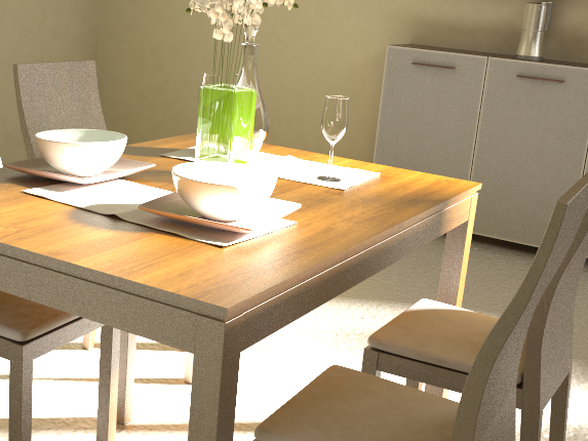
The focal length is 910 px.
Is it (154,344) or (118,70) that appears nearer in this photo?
(154,344)

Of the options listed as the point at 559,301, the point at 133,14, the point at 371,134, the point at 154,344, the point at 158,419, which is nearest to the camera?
the point at 559,301

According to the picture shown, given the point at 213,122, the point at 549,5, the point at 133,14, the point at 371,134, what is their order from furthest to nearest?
1. the point at 133,14
2. the point at 371,134
3. the point at 549,5
4. the point at 213,122

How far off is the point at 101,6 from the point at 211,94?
14.6 ft

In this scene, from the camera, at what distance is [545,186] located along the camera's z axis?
488 centimetres

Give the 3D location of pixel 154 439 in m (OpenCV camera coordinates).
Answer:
(-0.41, 0.64, 2.64)

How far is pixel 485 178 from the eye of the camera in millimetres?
5021

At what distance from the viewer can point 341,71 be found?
5679 millimetres

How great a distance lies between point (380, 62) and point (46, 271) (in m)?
4.11

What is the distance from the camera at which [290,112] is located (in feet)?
19.3

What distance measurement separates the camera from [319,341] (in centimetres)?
350

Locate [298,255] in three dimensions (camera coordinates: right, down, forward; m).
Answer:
(0.01, 0.07, 1.83)

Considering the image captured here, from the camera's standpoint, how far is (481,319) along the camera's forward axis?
97.7 inches

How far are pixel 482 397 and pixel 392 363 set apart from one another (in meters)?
0.71

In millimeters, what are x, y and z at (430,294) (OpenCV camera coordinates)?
(617, 337, 4164)

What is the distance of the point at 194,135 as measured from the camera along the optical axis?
121 inches

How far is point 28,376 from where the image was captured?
216 centimetres

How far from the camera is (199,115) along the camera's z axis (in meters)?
2.37

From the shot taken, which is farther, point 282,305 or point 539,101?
point 539,101

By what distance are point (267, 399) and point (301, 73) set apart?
3.23 metres

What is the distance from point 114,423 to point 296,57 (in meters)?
3.66

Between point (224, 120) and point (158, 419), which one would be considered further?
point (158, 419)

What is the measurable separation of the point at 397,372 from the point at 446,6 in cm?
347
